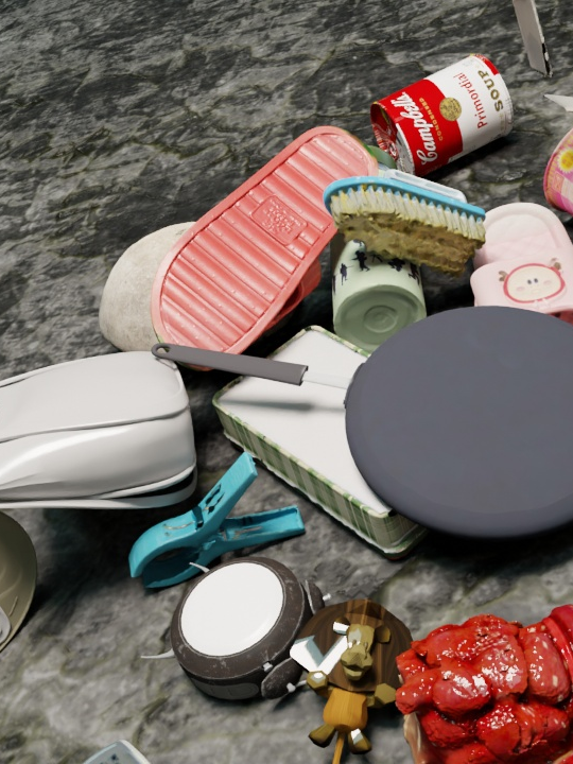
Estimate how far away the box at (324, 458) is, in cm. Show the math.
Edge pixels: (225, 386), (424, 536)
Physical size across the line of sight ~ 18.5 cm
Size in pixels = sqrt((424 - 225)**2 + (536 - 386)**2) = 249 px
Focal length ~ 970 px
Depth = focal length * physical size / size in pixels = 970 * 18.5 / 249 = 72.1 cm
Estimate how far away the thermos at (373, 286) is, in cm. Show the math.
Edge pixels: (363, 243), (363, 351)
Physical size across the line of sight ~ 9.6 cm
Size in pixels = 351 - 243 = 108 px
Depth = focal length * physical size / size in pixels = 970 * 9.6 / 108 = 86.2 cm
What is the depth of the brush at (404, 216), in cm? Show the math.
Edge pixels: (324, 190), (483, 244)
Physical size across the line of sight ~ 13.4 cm
Size in pixels = sqrt((483 - 324)**2 + (244 - 190)**2) = 168 px
Depth = focal length * physical size / size in pixels = 970 * 13.4 / 168 = 77.4 cm
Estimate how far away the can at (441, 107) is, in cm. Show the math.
Edge pixels: (379, 146), (505, 82)
Physical size across the line of sight ~ 14.1 cm
Size in pixels = sqrt((505 - 379)**2 + (146 - 82)**2) = 141 px
Depth = focal length * physical size / size in pixels = 970 * 14.1 / 141 = 97.0 cm
